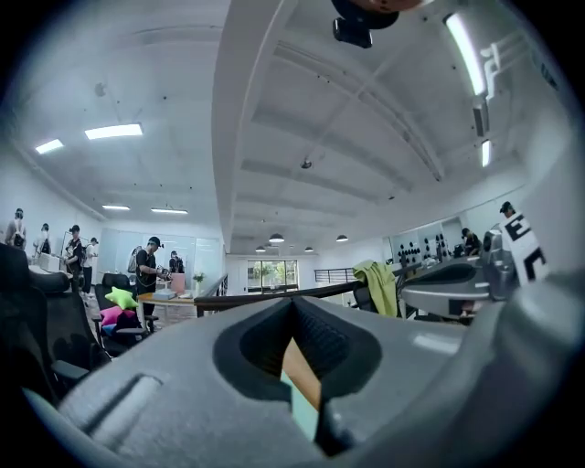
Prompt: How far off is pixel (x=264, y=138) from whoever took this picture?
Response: About 2.28 metres.

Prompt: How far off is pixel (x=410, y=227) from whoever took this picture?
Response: About 4.91 metres.

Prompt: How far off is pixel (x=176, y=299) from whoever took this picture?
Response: About 1.34 metres.

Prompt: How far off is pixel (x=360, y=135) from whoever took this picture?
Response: About 2.12 metres.

